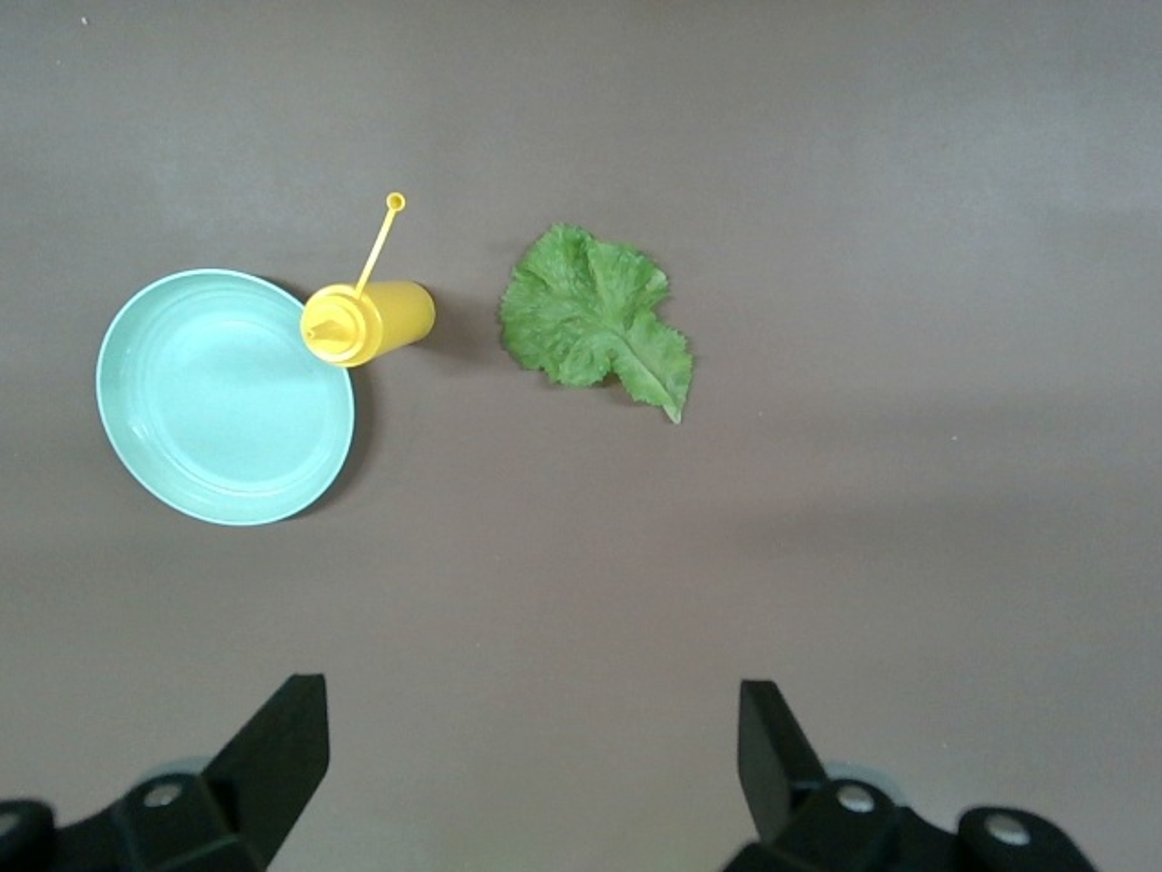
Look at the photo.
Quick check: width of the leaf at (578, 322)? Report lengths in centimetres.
Something like 14.0 cm.
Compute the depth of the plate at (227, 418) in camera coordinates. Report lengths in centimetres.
The camera is 55.7 cm from the plate at (227, 418).
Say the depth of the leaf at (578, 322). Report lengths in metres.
Looks like 0.533 m.
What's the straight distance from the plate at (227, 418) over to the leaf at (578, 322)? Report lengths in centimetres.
Around 29.0 cm, point to point.
